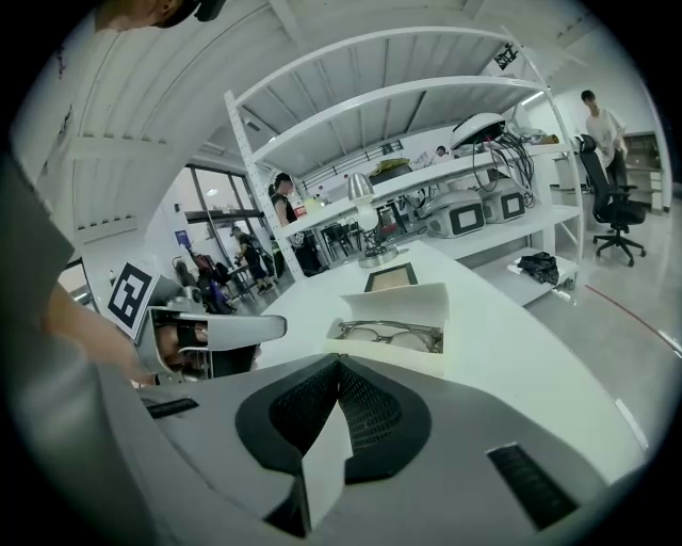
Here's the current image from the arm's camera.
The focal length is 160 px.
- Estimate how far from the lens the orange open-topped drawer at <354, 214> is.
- not visible
- Locate any case and estimate the distance from the camera (meters).
- <400, 317>, 0.21 m
